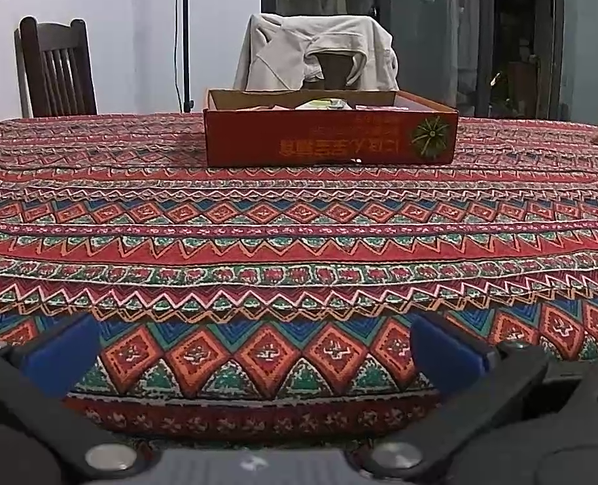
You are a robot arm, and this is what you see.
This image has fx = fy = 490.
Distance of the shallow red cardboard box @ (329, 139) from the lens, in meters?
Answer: 0.576 m
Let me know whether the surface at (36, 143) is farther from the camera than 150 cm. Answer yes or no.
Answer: no
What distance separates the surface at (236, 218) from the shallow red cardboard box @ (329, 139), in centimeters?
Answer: 20.4 cm
